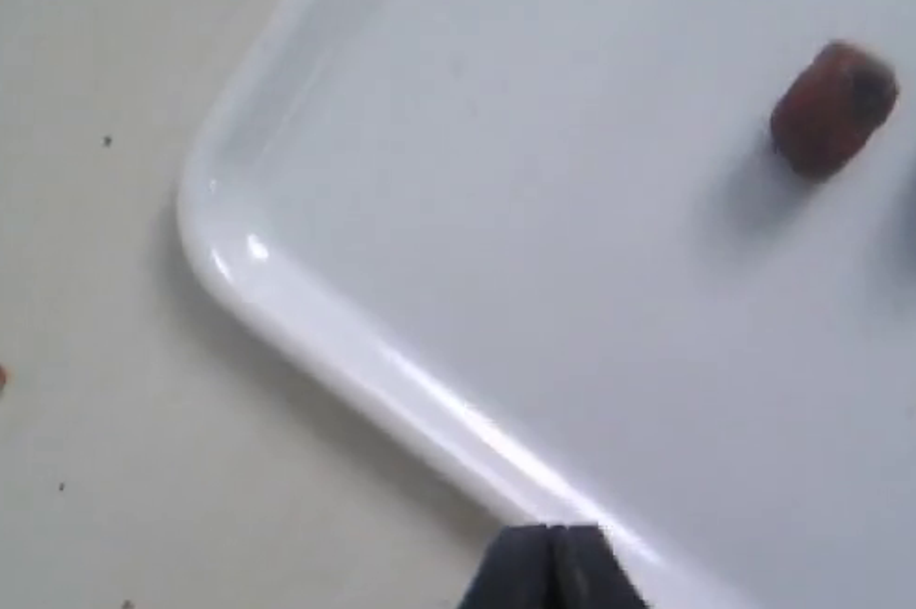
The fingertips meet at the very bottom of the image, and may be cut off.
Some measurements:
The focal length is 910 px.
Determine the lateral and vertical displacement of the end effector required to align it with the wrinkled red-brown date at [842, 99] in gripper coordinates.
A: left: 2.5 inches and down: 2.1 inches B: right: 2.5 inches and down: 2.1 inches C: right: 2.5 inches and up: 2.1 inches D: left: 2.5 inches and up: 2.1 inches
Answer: C
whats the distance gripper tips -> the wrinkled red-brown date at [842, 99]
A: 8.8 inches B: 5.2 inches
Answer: B
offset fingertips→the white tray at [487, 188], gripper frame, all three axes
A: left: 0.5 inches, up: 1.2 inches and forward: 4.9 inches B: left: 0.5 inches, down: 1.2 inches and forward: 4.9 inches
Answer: A
